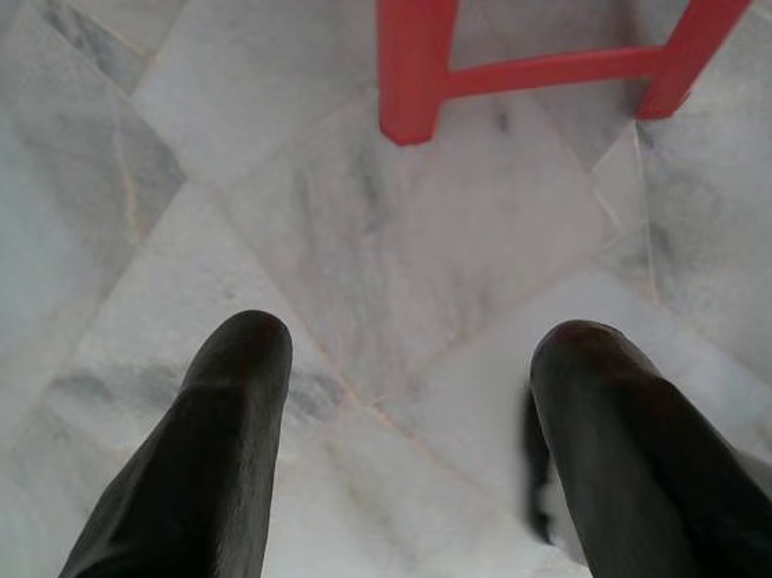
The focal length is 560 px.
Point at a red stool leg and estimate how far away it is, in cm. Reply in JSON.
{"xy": [416, 28], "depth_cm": 42.7}
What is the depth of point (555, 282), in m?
0.64
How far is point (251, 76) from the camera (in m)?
0.68
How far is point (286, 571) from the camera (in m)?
0.69
